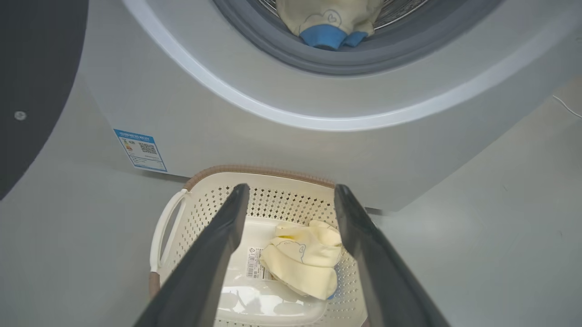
1. How big is the depth gap between the surface at x=261, y=244 and the clothes at x=302, y=261? (in cm)
10.0 cm
2. How big is the depth gap between the surface at x=519, y=309 and the surface at x=372, y=34? (in cm)
17.9 cm
3. How big is the depth gap between the surface at x=94, y=295 and the surface at x=339, y=75? (in cm)
6.2 cm
4. How big is the depth gap between the surface at x=138, y=200 and the surface at x=105, y=32? (in cm)
21.5 cm
